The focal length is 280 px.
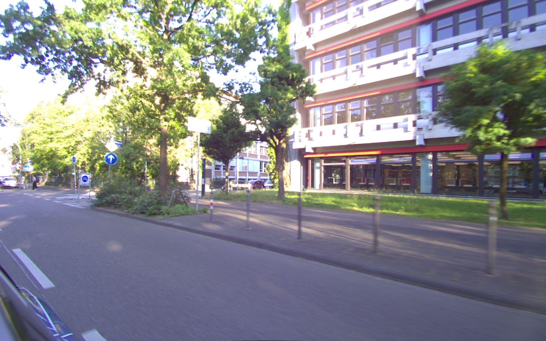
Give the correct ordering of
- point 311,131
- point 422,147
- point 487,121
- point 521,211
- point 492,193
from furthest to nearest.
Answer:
point 311,131 → point 422,147 → point 492,193 → point 521,211 → point 487,121

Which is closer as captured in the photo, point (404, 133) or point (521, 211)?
point (521, 211)

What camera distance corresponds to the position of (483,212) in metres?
10.5

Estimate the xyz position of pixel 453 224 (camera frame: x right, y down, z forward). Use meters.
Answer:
(5.42, 1.56, 8.34)

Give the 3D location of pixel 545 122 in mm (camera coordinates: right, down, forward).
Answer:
(8493, -1419, 8708)

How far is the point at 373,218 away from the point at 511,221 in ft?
13.0

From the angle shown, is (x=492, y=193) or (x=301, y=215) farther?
(x=492, y=193)

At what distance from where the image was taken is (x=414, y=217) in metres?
9.79

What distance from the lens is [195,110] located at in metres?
15.6

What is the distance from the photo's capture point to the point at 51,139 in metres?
38.0

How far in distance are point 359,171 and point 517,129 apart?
2175cm

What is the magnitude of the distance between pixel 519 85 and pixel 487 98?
4.05 feet

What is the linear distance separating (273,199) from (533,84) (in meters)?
10.9

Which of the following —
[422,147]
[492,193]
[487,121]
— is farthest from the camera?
[422,147]

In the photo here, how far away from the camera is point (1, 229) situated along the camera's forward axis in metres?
7.89

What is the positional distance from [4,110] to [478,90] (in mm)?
53862

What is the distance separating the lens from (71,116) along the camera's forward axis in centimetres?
3753

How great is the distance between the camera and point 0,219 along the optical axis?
9.88 meters

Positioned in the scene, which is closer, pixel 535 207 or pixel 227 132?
pixel 535 207

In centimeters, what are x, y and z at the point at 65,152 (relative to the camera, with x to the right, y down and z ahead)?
(-2382, -191, 3322)

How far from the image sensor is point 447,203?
42.3ft

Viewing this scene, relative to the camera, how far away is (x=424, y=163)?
18850mm

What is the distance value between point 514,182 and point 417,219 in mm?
13111
